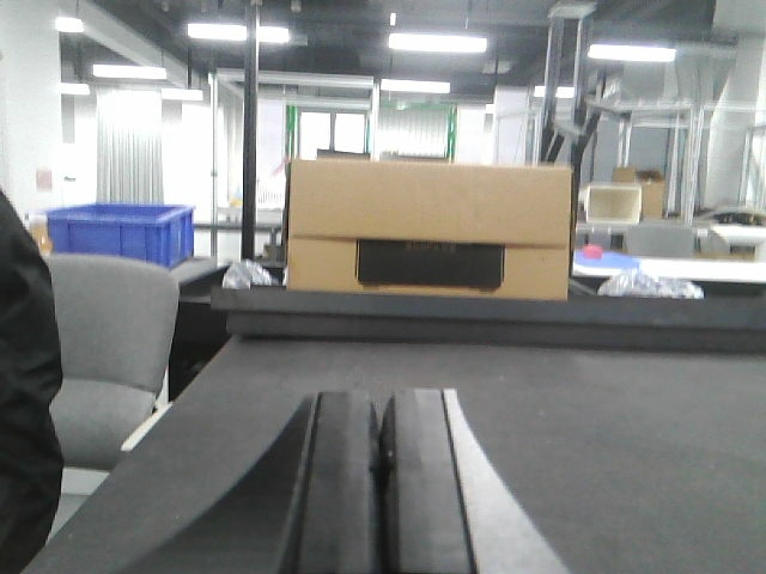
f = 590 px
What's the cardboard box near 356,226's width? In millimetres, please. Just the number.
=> 212
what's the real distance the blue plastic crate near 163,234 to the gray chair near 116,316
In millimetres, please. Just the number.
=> 440
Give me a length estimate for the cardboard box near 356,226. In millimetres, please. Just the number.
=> 454
